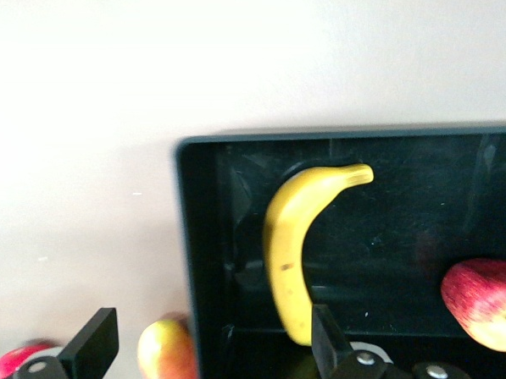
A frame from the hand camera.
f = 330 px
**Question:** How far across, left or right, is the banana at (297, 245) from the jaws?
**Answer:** About 64 millimetres to the right, I think.

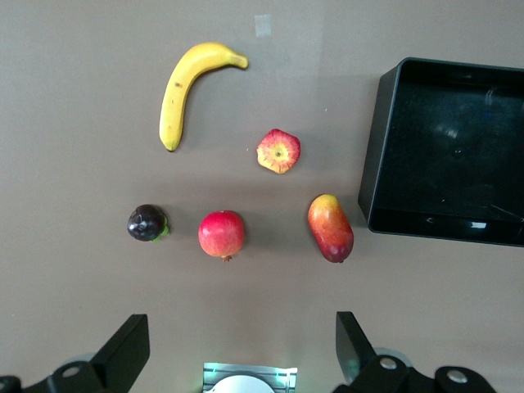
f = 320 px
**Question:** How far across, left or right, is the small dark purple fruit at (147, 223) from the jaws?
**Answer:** About 185 millimetres to the left, I think.

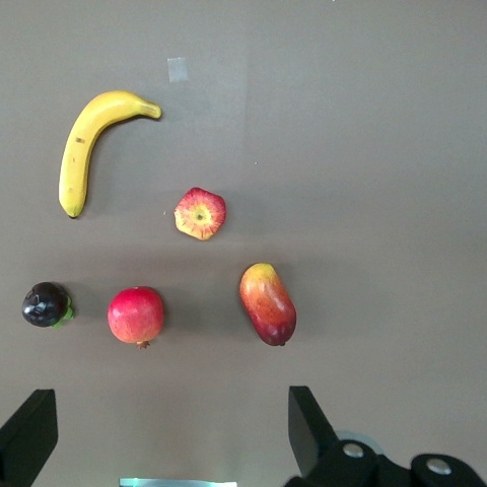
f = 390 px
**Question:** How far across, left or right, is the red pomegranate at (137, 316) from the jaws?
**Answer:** About 74 millimetres to the left, I think.

